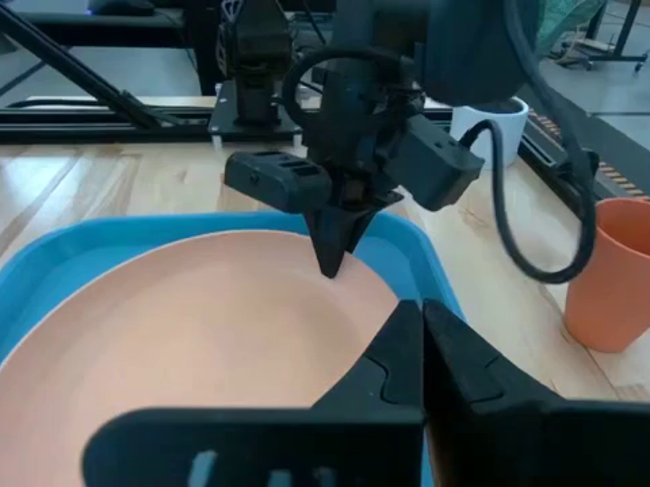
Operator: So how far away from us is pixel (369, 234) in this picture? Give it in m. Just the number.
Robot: 0.448
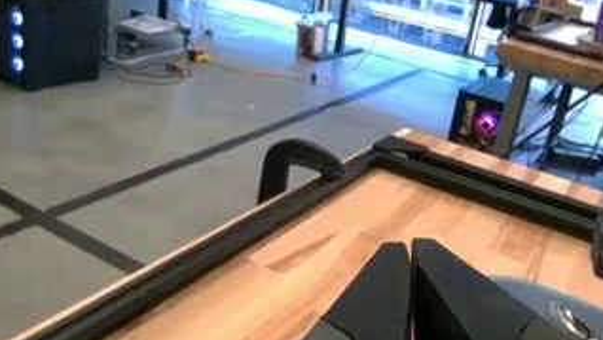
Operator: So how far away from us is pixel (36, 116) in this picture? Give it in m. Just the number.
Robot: 3.203
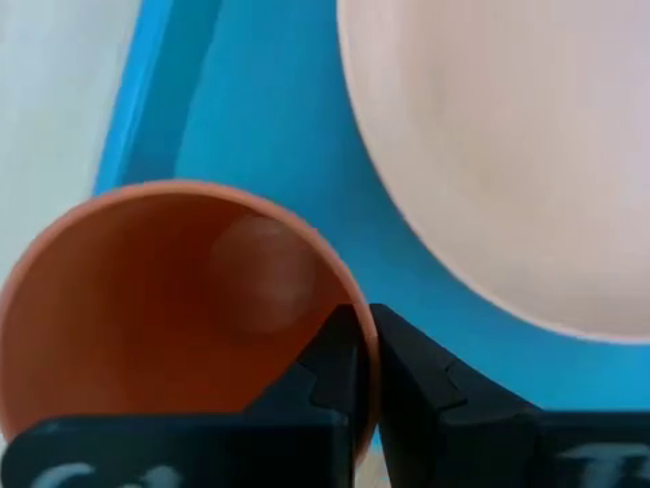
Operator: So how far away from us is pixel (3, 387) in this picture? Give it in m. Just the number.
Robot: 0.085
